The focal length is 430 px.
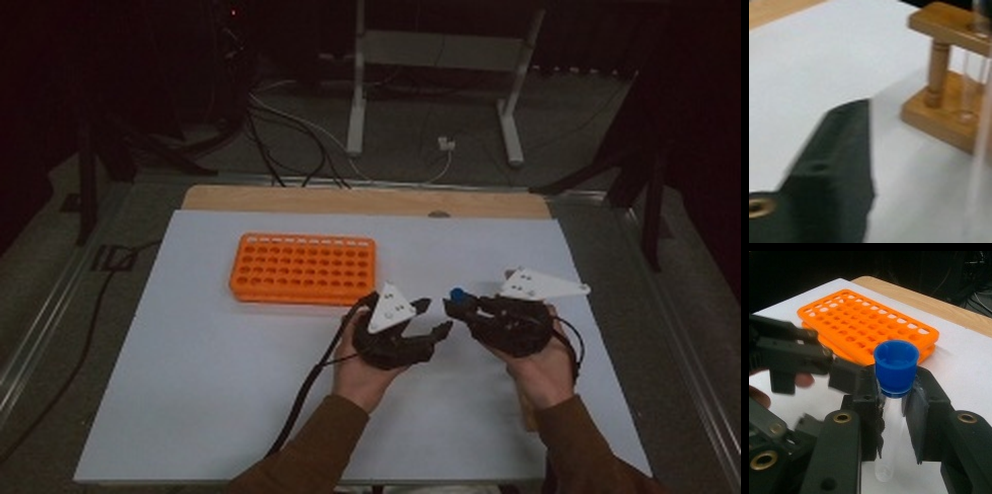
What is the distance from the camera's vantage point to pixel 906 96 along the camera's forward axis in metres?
0.348

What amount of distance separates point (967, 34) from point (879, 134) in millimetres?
99

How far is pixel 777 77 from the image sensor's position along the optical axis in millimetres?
367

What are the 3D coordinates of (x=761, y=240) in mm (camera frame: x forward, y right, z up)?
(66, -16, -18)

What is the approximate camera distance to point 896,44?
41.9cm

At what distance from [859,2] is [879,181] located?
279mm

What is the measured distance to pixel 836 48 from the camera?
1.343 ft

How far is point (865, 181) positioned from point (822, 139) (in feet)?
0.050

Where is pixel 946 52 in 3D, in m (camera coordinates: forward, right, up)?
(0.284, 0.052, 0.047)

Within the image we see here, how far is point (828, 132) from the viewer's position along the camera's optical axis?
92 mm

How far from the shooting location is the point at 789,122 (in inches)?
12.61

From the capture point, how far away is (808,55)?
397 millimetres

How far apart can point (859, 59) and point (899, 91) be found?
0.195 feet

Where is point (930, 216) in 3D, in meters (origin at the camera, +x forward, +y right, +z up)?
(0.251, 0.036, -0.056)

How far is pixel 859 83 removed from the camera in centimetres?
36.2

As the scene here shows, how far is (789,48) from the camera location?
407 millimetres

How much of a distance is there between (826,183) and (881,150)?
0.222m
